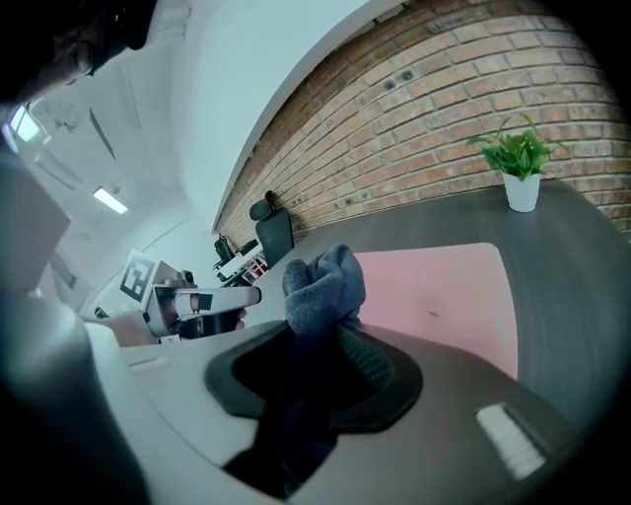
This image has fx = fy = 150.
How much more remote from the camera is the spot at (193, 262) than the spot at (414, 150)? Roughly is fine. Reply in plain English.
Answer:
Roughly 112 inches.
What is the true 3D distance from the spot at (194, 221) to the bunched blue cloth at (322, 279)? Roughly is fine. Reply in plain English.
Answer:
Just about 183 inches.
Report the depth value at the bunched blue cloth at (322, 279). Roughly is fine. Reply in plain English.
Answer:
Its depth is about 4 inches.
ok so the spot at (194, 221) and the spot at (306, 227), which one is further away from the camera in this shot
Reply in plain English.
Answer:
It's the spot at (194, 221).
Find the real distance, not the image one, between the spot at (357, 154) and the spot at (414, 150). Roughly is fine. Reply in plain English.
Answer:
They're about 9 inches apart.
